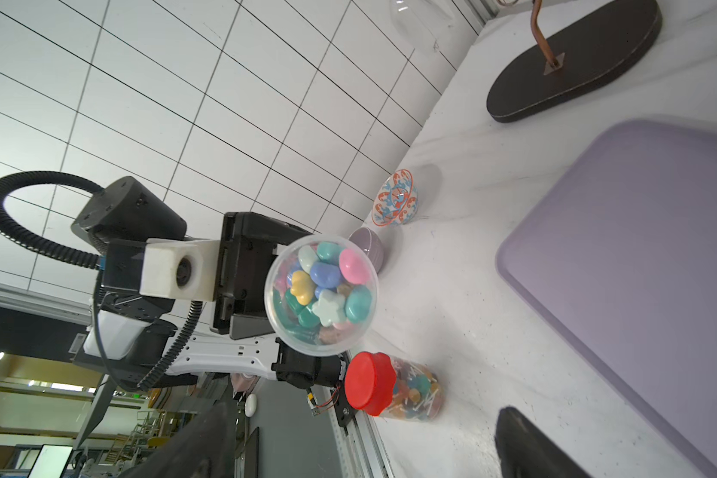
the jar at x=392, y=387 from gripper fingertips (metres): 0.28
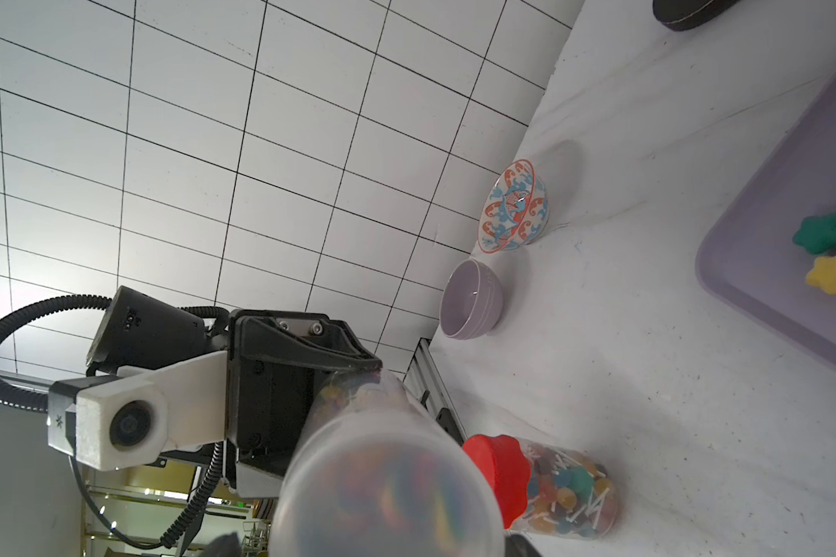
the red lid at x=496, y=454 from gripper fingertips (metres): 0.25
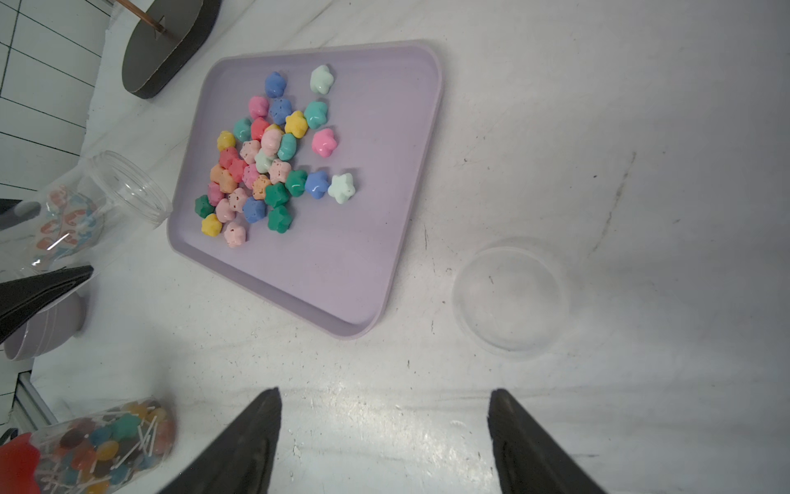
the lilac tray at x=322, y=270 from gripper fingertips (metres): 0.16
